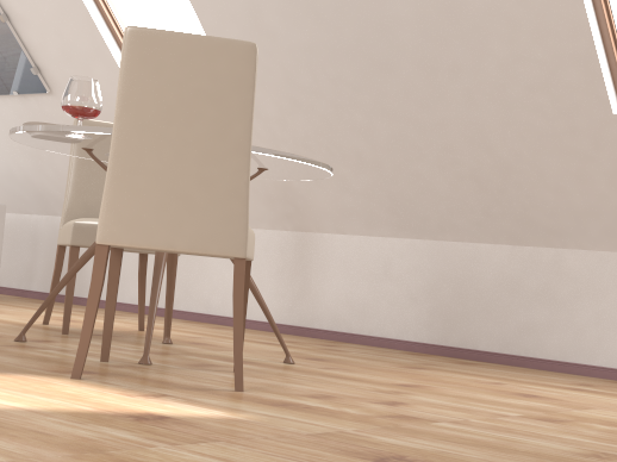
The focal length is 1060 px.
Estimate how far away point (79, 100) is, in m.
3.576
